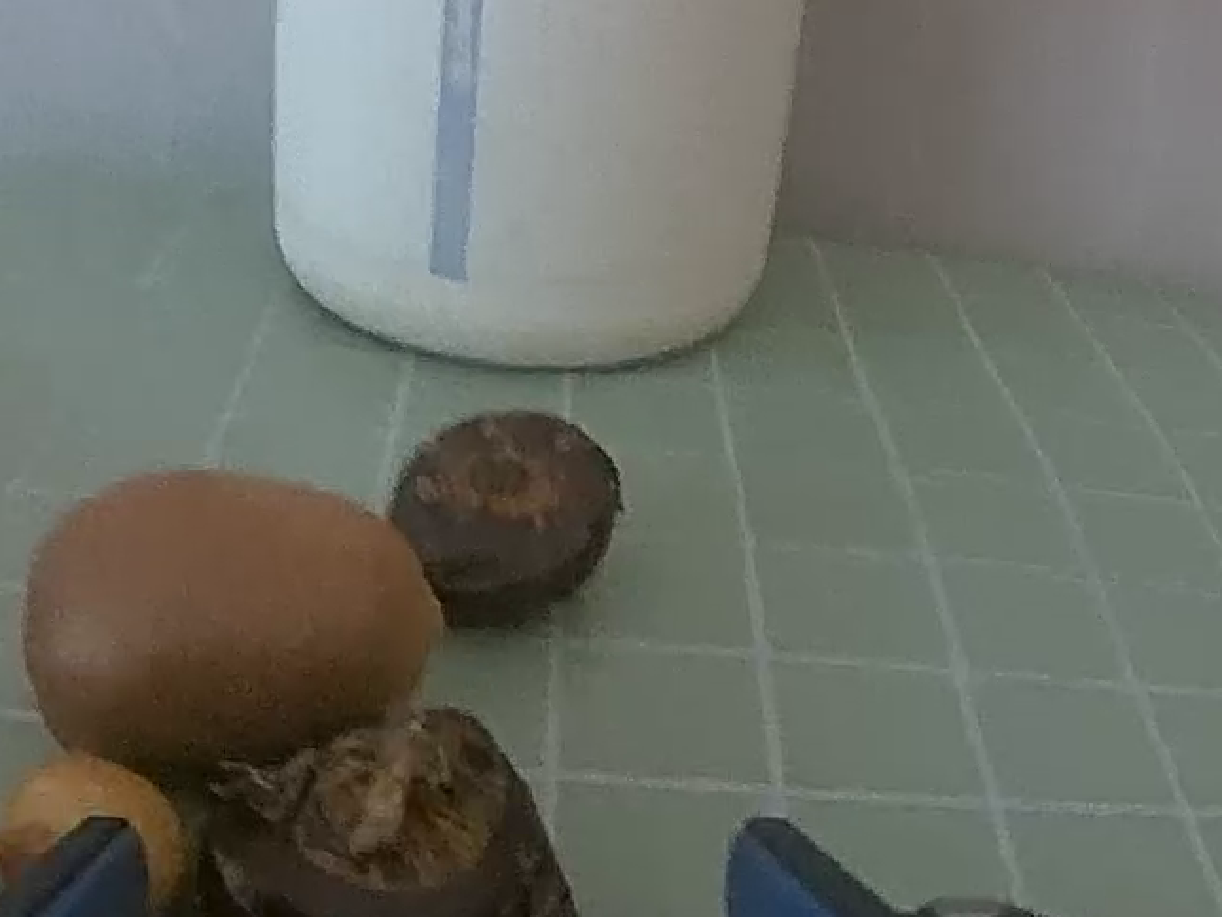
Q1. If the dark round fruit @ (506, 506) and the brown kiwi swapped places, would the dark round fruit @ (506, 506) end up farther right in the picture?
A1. no

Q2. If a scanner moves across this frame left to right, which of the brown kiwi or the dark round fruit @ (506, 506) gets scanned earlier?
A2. the brown kiwi

